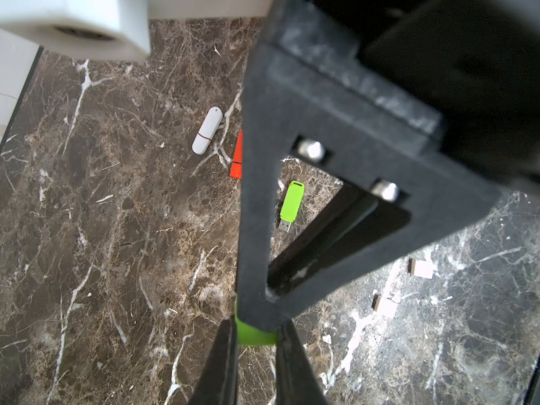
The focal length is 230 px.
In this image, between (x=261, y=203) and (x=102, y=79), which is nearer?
(x=261, y=203)

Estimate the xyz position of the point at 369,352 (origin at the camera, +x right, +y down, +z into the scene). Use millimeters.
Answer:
(108, 153, 254)

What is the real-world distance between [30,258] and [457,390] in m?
0.539

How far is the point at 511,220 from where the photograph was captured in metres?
0.254

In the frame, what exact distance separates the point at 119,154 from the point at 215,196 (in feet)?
0.481

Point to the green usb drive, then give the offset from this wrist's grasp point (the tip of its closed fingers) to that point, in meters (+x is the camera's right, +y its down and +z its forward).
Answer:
(252, 336), offset (-0.001, -0.002, -0.007)

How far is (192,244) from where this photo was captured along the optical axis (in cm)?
27.8

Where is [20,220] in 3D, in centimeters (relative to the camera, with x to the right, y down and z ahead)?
(-35.5, 2.4, 30.0)

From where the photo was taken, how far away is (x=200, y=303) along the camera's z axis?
0.272 meters

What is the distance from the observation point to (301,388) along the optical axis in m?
0.062

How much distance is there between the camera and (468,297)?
0.252 m

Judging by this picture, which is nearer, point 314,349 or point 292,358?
point 292,358

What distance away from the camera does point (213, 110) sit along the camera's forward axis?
0.281 meters

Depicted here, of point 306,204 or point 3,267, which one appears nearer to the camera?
point 306,204

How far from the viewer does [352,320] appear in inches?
10.14

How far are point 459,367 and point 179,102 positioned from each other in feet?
1.406

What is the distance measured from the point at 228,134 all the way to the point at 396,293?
259mm

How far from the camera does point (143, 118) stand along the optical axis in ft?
0.972
